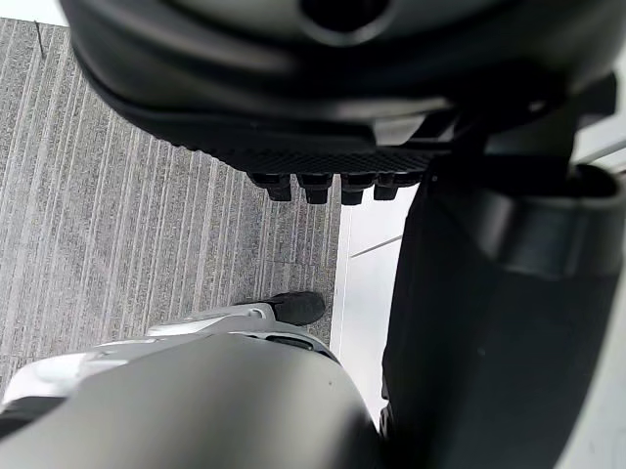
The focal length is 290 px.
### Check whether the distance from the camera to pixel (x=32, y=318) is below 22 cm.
No

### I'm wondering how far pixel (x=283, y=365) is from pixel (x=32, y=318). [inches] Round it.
About 27 in apart.

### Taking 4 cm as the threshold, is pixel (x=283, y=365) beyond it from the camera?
Yes

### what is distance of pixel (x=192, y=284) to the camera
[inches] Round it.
Depth: 23 in.

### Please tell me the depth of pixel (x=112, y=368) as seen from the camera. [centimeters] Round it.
Close to 7 cm.

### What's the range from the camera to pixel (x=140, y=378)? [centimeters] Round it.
Depth: 7 cm.

